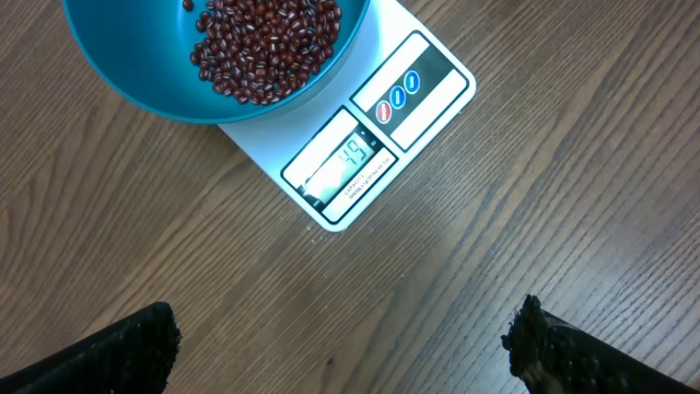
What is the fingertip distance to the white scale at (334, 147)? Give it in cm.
17.4
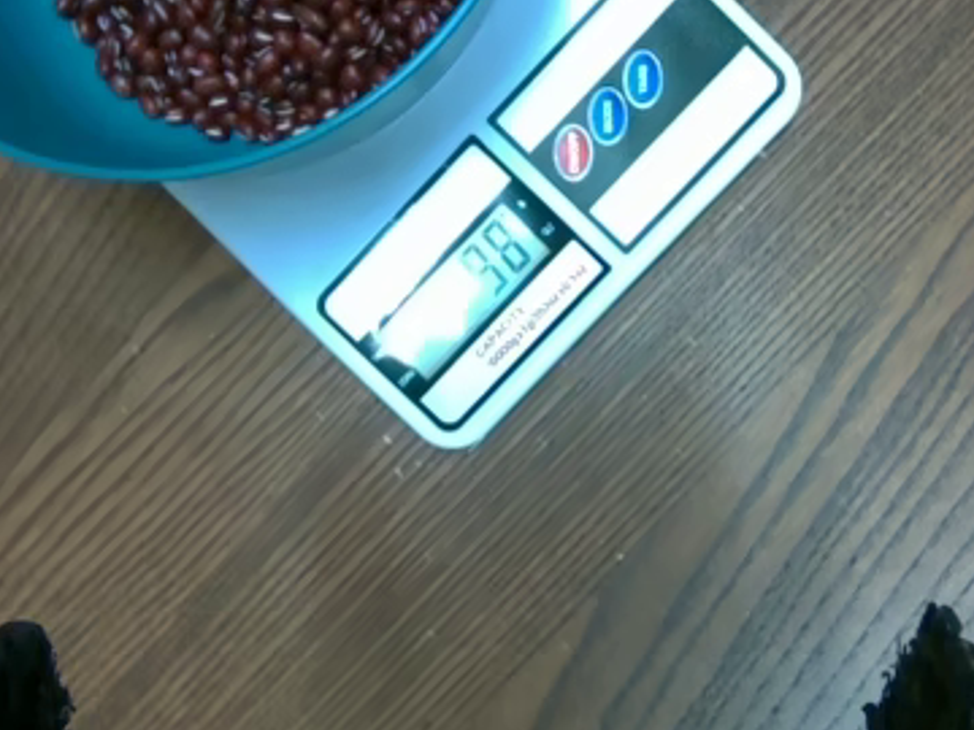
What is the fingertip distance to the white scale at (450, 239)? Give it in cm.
17.4
